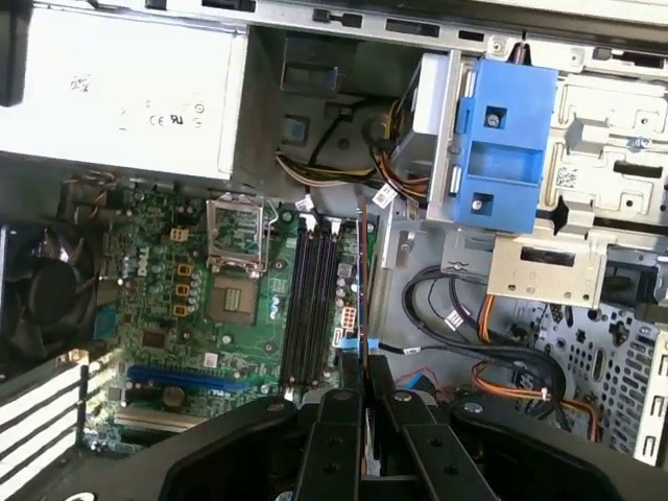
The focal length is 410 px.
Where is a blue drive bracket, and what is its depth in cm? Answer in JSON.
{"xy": [502, 125], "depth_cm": 20.7}
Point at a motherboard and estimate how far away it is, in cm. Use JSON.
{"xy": [228, 312], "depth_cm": 36.6}
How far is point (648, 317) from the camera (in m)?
0.21
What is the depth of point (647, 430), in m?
0.23
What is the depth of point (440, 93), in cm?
21.2
